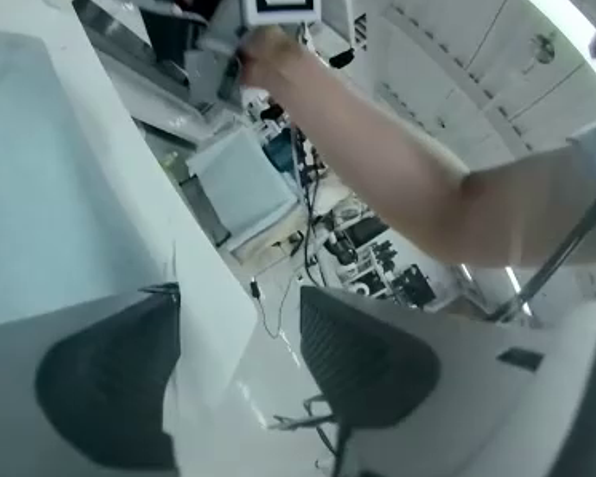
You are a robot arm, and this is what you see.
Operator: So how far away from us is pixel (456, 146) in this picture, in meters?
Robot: It's roughly 3.548m from the lens.
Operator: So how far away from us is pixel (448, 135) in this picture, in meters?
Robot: It's roughly 3.523m from the lens.
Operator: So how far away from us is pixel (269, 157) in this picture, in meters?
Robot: It's roughly 1.560m from the lens.
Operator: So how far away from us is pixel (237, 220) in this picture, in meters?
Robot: It's roughly 1.567m from the lens.
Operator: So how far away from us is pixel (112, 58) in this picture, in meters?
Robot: It's roughly 1.138m from the lens.
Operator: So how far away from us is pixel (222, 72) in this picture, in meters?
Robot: It's roughly 0.178m from the lens.
